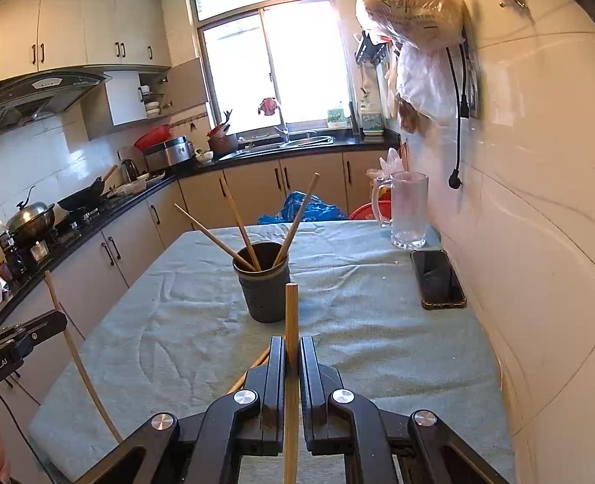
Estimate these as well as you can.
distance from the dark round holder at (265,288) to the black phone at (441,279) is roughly three hundred one millimetres
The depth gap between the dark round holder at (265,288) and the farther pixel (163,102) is one thousand five hundred ten millimetres.
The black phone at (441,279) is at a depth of four hundred twelve millimetres.
